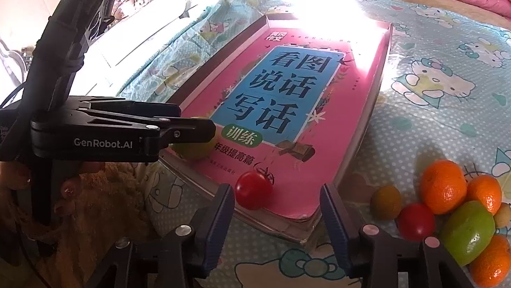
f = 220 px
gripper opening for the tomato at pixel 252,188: 28 mm
